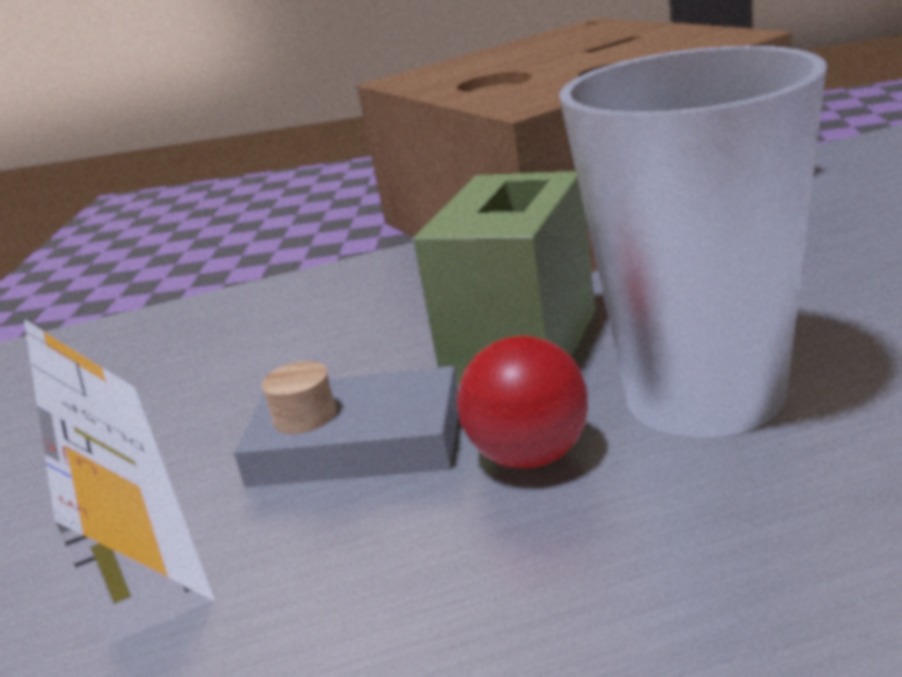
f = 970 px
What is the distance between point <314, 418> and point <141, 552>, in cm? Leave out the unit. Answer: 7.2
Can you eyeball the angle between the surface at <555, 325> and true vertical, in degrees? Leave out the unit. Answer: 0
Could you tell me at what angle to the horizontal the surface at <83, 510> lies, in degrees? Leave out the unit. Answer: 55
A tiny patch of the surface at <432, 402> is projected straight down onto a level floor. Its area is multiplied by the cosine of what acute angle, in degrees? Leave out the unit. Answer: 0
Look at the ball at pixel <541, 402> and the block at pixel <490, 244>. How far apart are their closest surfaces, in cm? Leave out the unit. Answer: 1.9
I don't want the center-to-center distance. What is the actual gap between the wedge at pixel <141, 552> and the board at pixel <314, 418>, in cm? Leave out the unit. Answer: 2.1
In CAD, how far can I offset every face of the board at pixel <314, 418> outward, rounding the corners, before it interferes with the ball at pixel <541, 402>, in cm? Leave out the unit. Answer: 0.6
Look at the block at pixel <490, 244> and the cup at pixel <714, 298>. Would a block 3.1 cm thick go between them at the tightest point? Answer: nope
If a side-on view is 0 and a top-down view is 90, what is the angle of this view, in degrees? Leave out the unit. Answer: 26
